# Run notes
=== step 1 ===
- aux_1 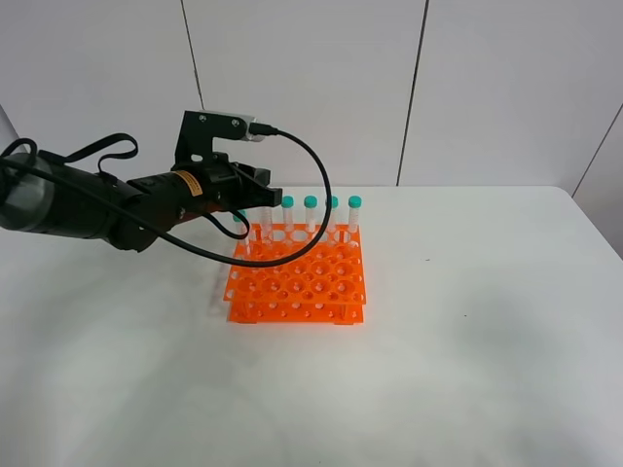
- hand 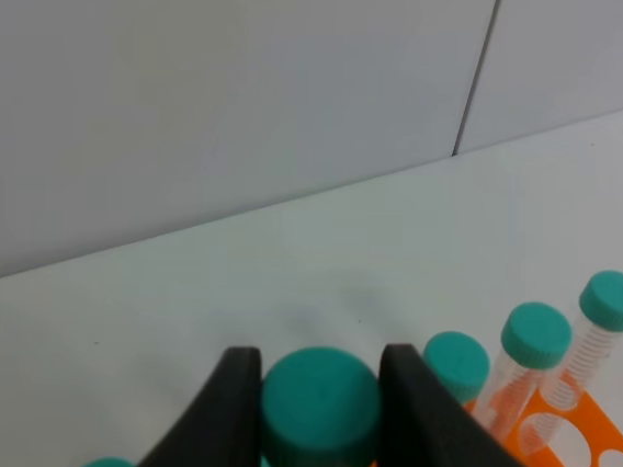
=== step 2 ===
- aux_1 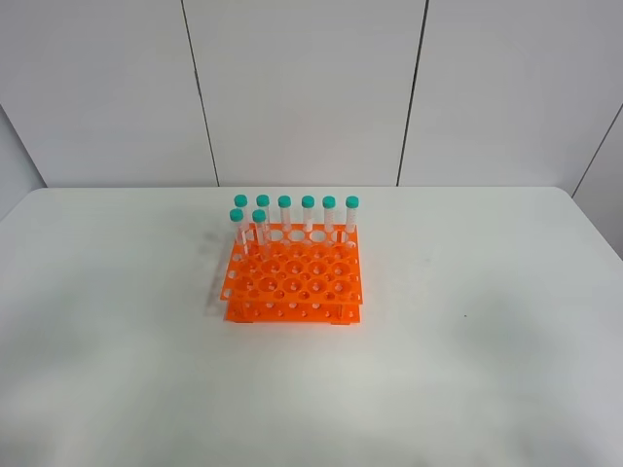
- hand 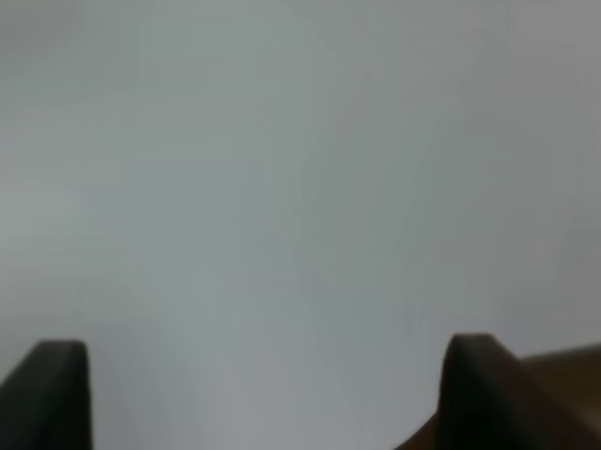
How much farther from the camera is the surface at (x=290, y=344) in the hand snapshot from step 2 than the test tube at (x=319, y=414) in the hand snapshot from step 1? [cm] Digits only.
26.4
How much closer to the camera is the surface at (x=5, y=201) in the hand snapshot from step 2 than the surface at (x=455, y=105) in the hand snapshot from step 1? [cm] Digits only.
8.9
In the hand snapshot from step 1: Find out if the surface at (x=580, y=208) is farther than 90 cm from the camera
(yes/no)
No.
